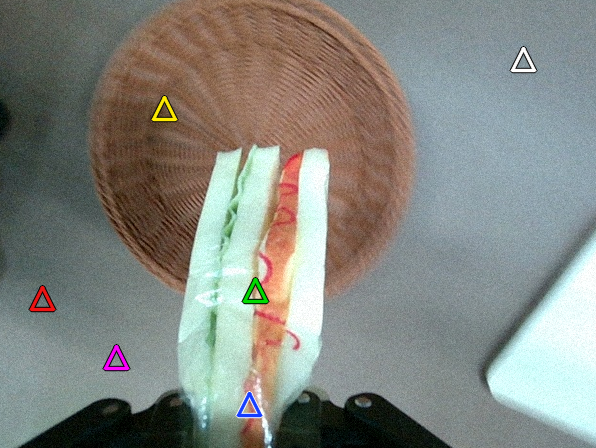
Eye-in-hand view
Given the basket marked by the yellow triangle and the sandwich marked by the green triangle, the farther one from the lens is the basket.
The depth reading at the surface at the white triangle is 14.1 inches.
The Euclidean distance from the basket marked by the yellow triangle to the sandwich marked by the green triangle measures 12.2 inches.
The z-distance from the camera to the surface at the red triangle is 17.5 inches.
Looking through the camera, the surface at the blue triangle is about 3.8 inches away.
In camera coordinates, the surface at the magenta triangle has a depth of 18.4 inches.
